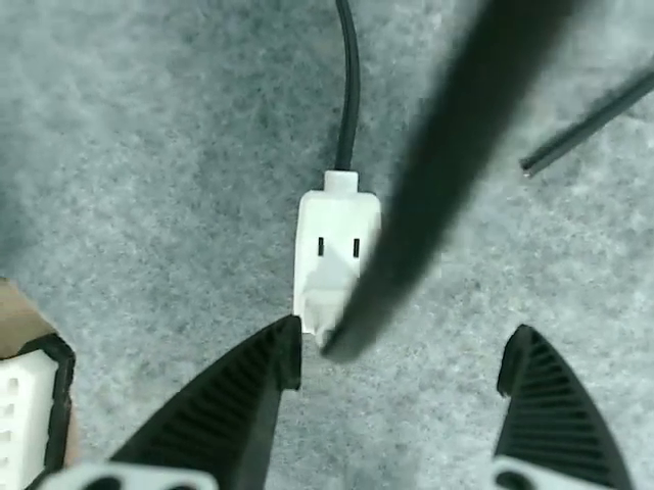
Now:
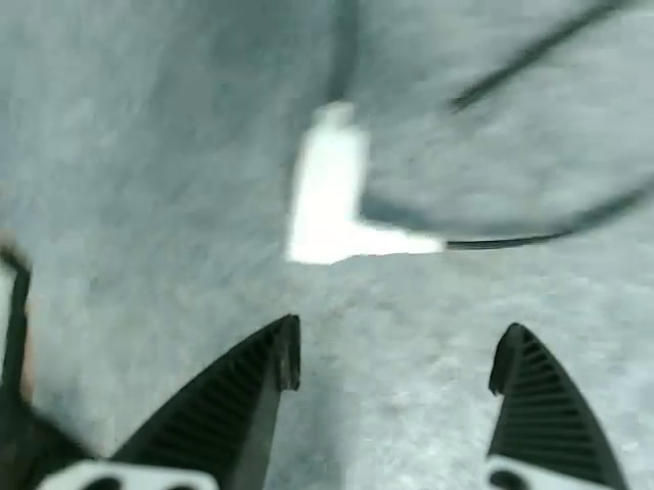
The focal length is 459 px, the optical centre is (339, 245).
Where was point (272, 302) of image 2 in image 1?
[336, 384]
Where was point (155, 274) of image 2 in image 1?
[208, 354]
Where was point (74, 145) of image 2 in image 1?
[121, 217]
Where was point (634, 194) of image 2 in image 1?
out of view
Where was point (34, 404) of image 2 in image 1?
out of view
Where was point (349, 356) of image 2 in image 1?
[426, 445]
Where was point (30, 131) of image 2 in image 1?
[74, 203]
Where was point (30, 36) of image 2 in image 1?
[74, 102]
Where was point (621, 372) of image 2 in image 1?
out of view
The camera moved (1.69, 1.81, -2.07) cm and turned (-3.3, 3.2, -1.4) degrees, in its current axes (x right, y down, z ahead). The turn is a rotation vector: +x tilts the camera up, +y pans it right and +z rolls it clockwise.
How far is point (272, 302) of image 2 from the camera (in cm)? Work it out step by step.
In image 1: (336, 384)
Lens distortion: small
Without the rotation = (336, 384) rotated by (3.3, -3.2, 1.4) degrees = (308, 355)
Shift in y = 355 - 302 = 53 px
Pixels from centre = 355 - 245 = 110 px
Depth = (focal length · move down - pixels from centre · move ahead) / shift = (459 · 1.81 - 110 · (-2.07)) / 53 = (830.79 - (-227.7)) / 53 = 1058.49 / 53 = 20.0 cm
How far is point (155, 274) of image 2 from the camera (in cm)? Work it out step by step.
In image 1: (208, 354)
Lens distortion: small
Without the rotation = (208, 354) rotated by (3.3, -3.2, 1.4) degrees = (179, 325)
Shift in y = 325 - 274 = 51 px
Pixels from centre = 325 - 245 = 80 px
Depth = (focal length · move down - pixels from centre · move ahead) / shift = (459 · 1.81 - 80 · (-2.07)) / 51 = (830.79 - (-165.6)) / 51 = 996.39 / 51 = 19.5 cm
